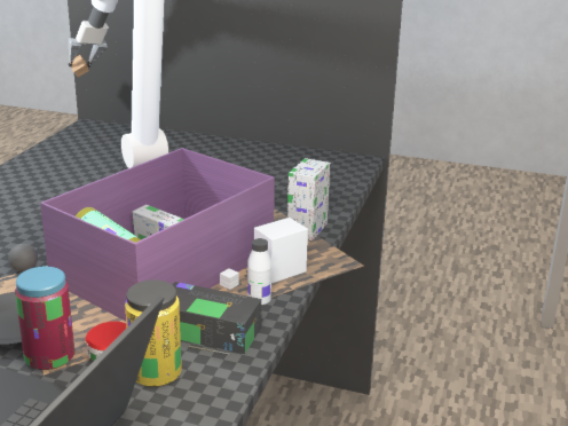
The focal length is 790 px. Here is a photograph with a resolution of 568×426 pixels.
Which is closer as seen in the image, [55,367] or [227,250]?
[55,367]

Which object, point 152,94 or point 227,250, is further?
point 152,94

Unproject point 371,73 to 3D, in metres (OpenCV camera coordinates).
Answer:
(0.232, -0.369, 2.089)

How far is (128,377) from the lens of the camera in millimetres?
1111

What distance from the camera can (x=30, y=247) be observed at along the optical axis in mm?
1545

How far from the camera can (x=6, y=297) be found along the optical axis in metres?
1.45

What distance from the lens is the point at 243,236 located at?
1.56 meters

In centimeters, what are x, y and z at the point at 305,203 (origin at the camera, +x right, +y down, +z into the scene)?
(4.5, -2.1, 168.1)

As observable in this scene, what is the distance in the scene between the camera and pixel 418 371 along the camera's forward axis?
103.83 inches

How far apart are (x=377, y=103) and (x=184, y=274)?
89.7cm

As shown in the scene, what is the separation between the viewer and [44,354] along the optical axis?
1.26 m

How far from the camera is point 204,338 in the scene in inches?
52.91

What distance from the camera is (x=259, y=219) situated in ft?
5.21

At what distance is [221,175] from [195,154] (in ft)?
0.27

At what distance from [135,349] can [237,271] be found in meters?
0.53

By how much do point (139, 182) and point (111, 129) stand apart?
29.14 inches
